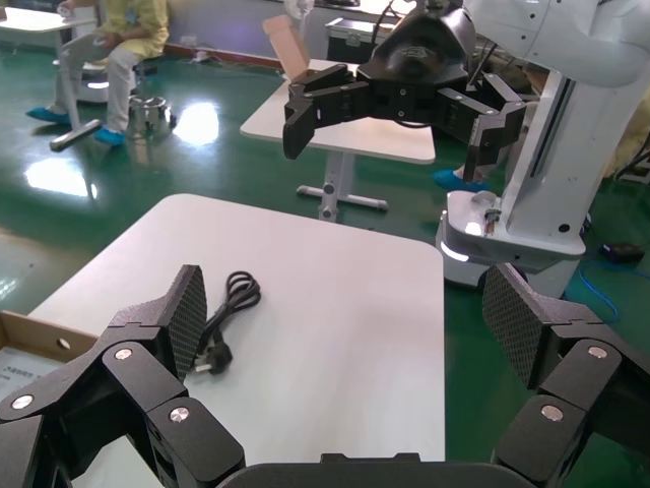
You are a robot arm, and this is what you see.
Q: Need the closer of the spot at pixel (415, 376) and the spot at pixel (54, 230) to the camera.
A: The spot at pixel (415, 376)
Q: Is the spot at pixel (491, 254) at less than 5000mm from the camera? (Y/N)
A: Y
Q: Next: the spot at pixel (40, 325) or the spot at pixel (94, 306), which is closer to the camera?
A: The spot at pixel (40, 325)
